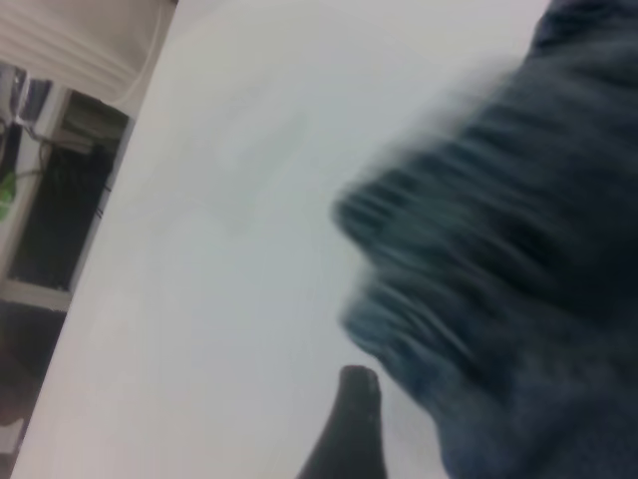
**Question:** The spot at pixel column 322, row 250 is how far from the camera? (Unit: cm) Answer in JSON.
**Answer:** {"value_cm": 32.6}

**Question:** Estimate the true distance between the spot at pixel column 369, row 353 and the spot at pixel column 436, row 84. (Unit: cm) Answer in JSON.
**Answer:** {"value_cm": 13.2}

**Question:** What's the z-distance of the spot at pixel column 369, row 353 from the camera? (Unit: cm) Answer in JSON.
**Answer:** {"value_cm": 27.8}

